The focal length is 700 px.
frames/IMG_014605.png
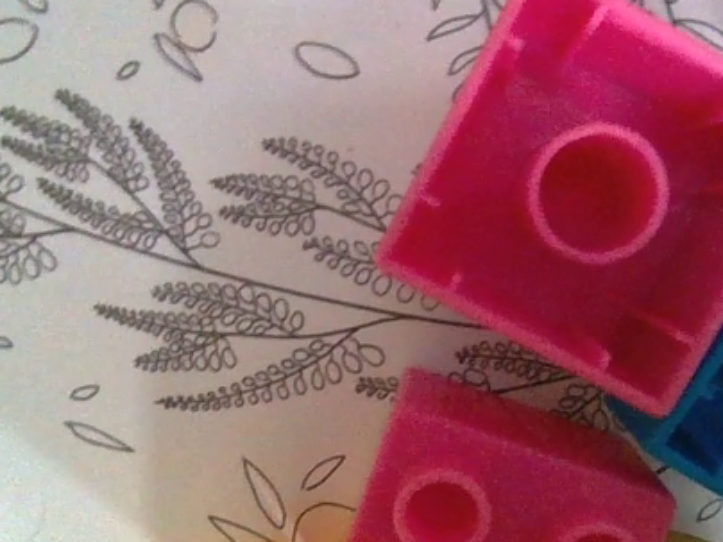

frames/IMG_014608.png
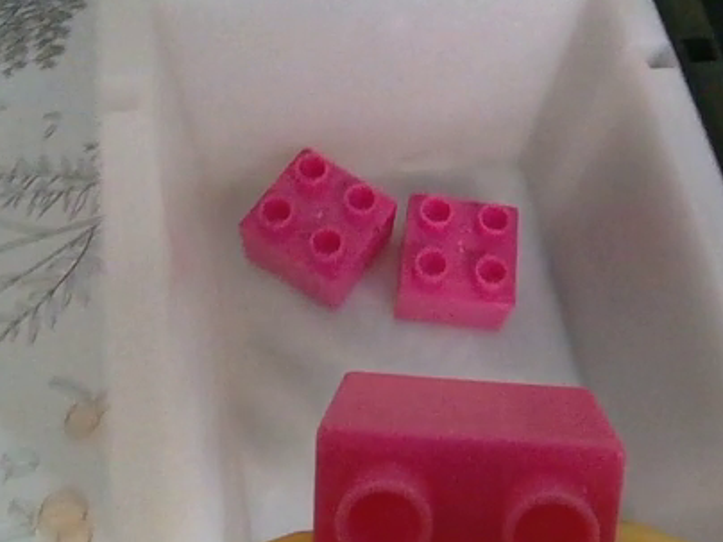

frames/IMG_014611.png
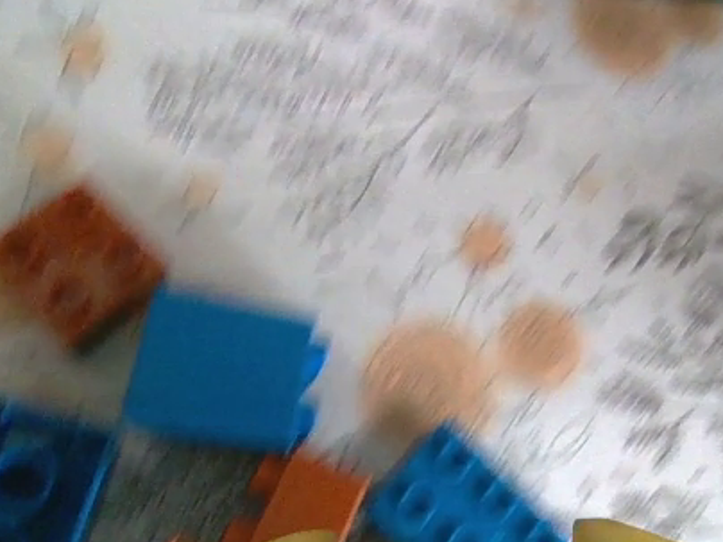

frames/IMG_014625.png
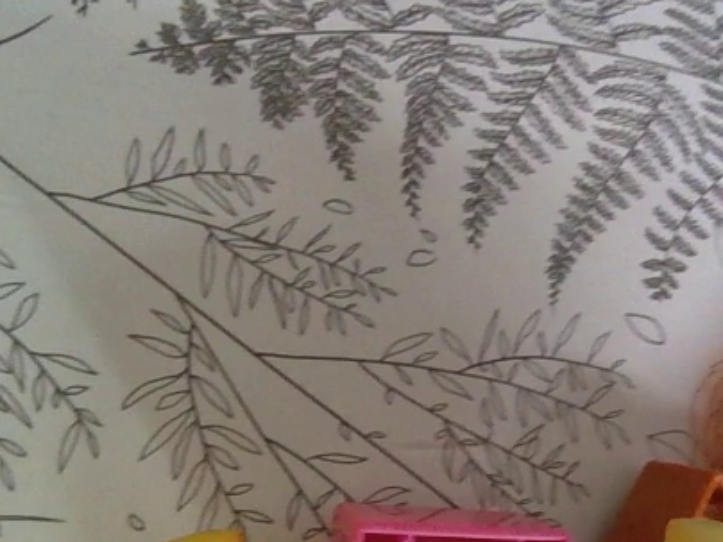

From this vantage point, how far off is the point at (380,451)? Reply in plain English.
Roughly 4.6 inches from the viewpoint.
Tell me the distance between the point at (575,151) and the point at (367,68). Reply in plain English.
Just about 1.7 inches.
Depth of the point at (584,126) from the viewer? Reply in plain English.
Roughly 5.3 inches from the viewpoint.
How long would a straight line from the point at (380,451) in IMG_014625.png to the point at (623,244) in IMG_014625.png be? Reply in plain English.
approx 2.4 inches
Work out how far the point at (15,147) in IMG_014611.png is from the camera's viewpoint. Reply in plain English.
I'd estimate 8.1 inches.
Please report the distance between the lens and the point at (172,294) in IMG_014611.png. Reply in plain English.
About 6.7 inches from the camera.
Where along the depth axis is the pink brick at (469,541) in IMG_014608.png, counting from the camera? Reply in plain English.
That's 2.7 inches.
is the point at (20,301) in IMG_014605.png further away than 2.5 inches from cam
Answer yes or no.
yes
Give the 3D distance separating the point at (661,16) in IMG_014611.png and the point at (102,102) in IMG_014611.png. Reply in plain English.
approx 8.7 inches
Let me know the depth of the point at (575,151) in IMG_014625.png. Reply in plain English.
About 5.2 inches from the camera.
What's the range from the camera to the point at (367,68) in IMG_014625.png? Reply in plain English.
Around 5.0 inches.
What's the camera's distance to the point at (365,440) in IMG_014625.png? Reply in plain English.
Looks like 4.6 inches.
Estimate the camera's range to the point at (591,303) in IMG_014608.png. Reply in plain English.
Roughly 7.1 inches.
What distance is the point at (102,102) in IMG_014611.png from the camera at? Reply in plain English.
Its depth is about 8.5 inches.
